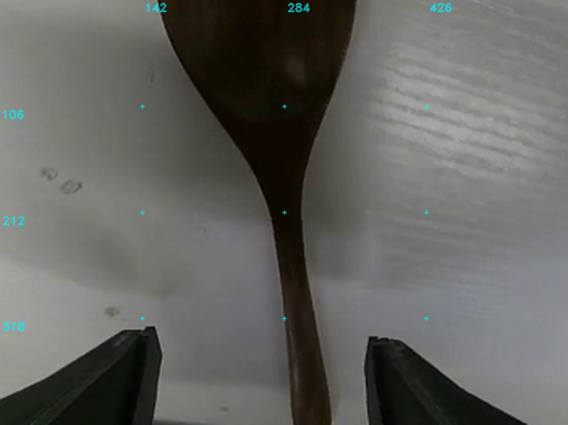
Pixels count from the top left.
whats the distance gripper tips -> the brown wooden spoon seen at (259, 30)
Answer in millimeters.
73 mm
